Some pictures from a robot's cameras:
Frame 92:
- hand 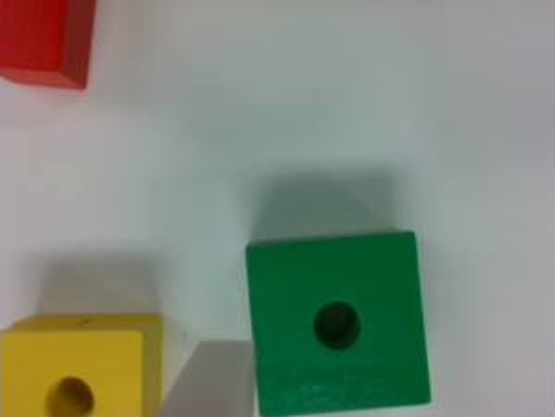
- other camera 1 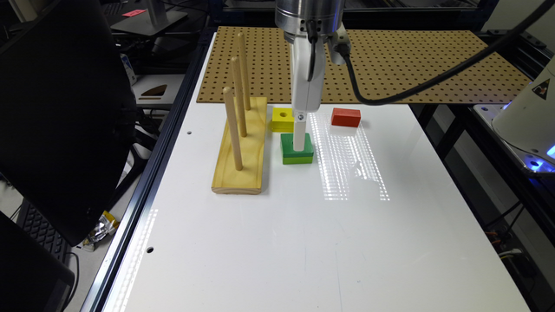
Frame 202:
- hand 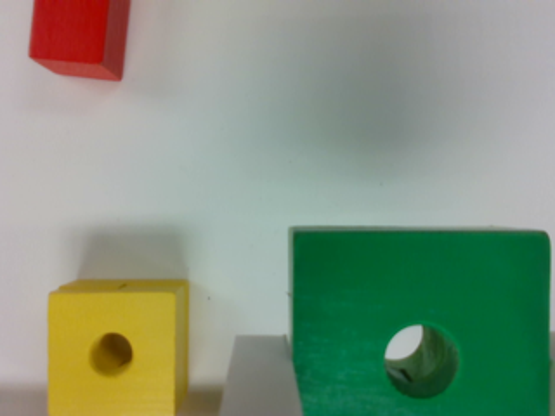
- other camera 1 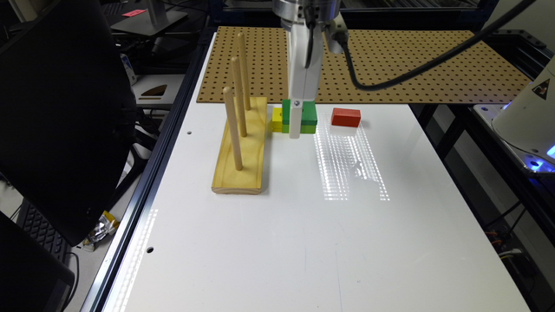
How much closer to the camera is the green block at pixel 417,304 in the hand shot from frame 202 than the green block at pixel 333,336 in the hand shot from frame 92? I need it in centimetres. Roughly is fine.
9 centimetres

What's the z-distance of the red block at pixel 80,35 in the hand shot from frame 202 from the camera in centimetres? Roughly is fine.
20 centimetres

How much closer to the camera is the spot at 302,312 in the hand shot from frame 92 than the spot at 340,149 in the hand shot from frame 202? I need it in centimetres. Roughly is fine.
4 centimetres

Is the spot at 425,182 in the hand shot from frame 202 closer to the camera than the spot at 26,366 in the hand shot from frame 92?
no

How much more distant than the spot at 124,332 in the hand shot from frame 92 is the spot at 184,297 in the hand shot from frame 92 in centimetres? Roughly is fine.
3 centimetres

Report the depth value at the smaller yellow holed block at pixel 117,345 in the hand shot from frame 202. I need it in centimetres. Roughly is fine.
21 centimetres

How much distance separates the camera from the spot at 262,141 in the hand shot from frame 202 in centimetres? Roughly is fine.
23 centimetres

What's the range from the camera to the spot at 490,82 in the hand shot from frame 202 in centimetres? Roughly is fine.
23 centimetres

